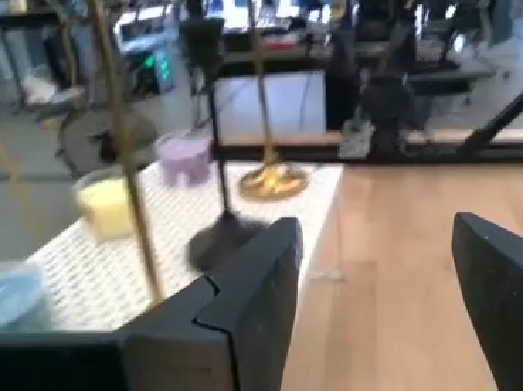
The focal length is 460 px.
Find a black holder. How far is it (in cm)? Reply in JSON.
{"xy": [217, 242], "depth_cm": 33.0}
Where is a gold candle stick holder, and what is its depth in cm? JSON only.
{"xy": [274, 182], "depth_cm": 43.4}
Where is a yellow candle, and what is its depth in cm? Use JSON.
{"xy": [107, 211], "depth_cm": 35.8}
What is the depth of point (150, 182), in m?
0.472
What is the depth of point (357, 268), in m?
0.548
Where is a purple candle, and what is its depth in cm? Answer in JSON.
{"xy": [182, 150], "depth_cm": 45.2}
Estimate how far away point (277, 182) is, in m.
0.435
